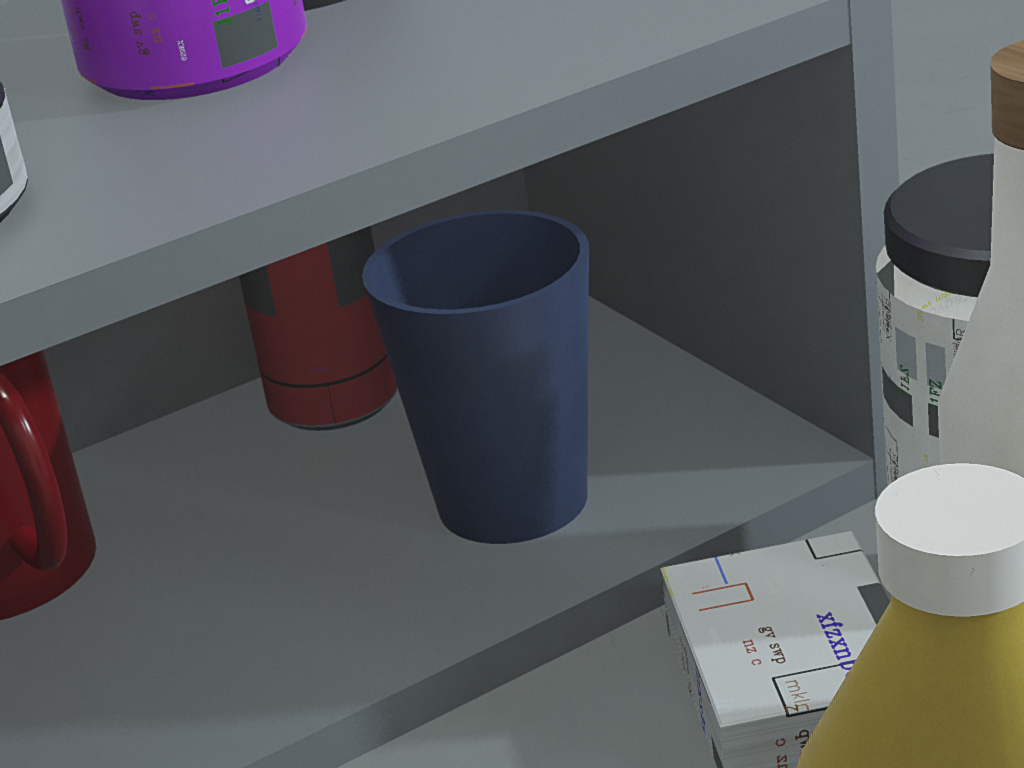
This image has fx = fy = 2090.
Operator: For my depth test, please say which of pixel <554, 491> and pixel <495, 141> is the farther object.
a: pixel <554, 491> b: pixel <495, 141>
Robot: a
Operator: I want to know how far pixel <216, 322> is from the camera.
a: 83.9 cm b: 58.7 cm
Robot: a
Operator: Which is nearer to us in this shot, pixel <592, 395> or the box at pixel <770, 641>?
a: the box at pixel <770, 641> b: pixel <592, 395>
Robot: a
